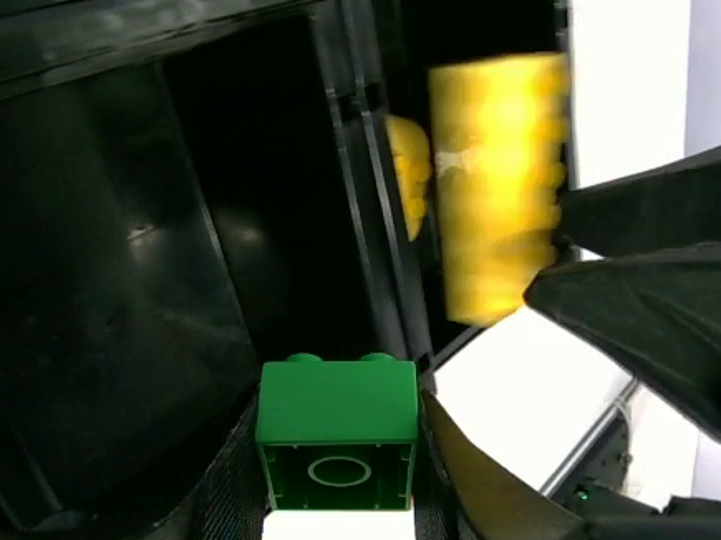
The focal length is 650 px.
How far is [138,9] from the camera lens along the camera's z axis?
4.94 inches

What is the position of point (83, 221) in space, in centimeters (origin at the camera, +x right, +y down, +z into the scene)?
(-8.7, -1.5, 20.6)

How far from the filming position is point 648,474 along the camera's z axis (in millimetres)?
650

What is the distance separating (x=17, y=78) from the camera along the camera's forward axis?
0.113 meters

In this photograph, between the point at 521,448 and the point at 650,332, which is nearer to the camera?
the point at 650,332

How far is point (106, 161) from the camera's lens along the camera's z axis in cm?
20.8

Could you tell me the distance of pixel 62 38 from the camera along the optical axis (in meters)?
0.117

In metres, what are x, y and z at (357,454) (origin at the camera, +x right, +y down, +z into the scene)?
(-0.001, 0.037, 0.127)

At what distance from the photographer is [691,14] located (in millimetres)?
547

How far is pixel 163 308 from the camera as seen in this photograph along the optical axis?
229mm

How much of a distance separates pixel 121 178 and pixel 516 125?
0.433 feet

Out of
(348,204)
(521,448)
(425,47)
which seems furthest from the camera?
(521,448)

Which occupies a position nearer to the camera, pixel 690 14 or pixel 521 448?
pixel 521 448

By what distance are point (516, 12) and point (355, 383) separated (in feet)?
0.600

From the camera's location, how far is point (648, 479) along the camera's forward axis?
65.3 cm

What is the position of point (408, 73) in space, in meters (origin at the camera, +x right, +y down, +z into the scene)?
(0.022, -0.087, 0.296)

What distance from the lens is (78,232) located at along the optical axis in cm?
20.5

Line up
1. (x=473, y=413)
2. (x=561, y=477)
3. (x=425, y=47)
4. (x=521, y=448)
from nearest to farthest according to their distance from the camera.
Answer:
(x=425, y=47), (x=473, y=413), (x=521, y=448), (x=561, y=477)

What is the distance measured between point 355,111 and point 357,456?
9.1 cm

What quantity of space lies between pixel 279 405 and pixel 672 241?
17.6 centimetres

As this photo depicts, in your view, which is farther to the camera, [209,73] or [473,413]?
[473,413]

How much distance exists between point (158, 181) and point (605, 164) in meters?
0.347

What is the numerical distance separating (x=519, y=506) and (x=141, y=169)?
176 millimetres
